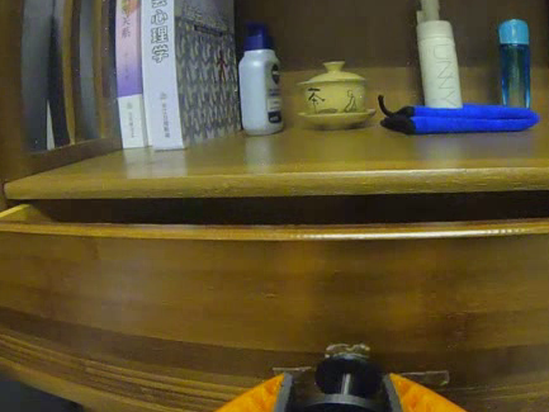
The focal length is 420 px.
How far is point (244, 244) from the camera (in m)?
0.15
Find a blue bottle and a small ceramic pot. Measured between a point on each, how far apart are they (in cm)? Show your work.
Blue bottle: pixel (512, 32), depth ≈ 39.4 cm
Small ceramic pot: pixel (332, 91), depth ≈ 41.4 cm
Offset across the image ≈ 21.8 cm
Depth offset = 41.4 − 39.4 = 2.0 cm
Total distance = √(offset across the image² + depth offset²) = √(21.8² + 2.0²) = 21.9 cm
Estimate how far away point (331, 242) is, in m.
0.15
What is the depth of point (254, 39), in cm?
39.6
